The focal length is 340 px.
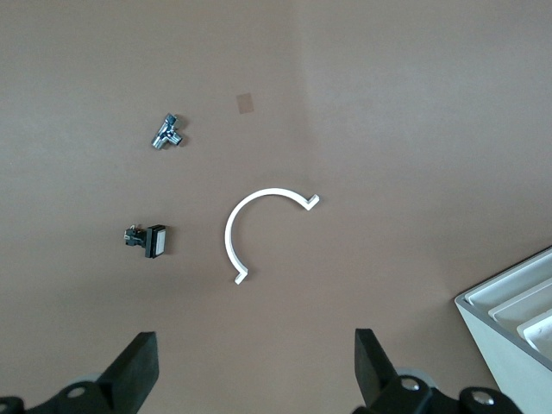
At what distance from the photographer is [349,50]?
52.8cm

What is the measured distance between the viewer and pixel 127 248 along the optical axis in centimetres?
56.5

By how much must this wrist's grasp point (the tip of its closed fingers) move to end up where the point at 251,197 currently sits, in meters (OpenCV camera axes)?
(-0.034, -0.085, 0.386)

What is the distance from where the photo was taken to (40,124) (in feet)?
1.74

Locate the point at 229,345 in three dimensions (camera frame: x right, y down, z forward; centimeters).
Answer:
(-8.7, 24.1, 59.5)

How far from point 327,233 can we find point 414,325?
0.24 metres

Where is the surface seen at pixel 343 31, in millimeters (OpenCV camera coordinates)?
(102, -283, 523)

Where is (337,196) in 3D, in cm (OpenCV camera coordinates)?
(9.9, -2.4, 56.2)

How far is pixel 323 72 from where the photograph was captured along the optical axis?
20.93 inches

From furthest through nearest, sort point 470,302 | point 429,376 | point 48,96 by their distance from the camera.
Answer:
point 429,376 → point 470,302 → point 48,96

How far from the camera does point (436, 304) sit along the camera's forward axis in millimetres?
596

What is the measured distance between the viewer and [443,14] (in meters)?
0.52

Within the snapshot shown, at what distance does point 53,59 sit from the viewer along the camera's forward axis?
0.52 metres

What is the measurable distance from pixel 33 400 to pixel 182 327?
0.30m

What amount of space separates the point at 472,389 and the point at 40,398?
0.75 meters

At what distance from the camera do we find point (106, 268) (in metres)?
0.57

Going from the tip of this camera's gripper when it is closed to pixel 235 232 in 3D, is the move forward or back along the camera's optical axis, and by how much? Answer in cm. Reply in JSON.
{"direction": "forward", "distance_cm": 40.2}

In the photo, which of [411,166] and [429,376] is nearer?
[411,166]

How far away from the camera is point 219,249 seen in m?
0.57

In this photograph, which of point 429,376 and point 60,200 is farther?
point 429,376

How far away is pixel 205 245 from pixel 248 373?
25.0cm

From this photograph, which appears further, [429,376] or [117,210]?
[429,376]

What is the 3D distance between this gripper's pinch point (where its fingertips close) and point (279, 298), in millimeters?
431

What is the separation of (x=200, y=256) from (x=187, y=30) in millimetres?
363

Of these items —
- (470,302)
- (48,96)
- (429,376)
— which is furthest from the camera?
(429,376)

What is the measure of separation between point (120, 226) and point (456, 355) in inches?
25.35

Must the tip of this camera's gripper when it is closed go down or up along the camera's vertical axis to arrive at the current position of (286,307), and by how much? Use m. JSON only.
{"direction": "down", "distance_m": 0.108}
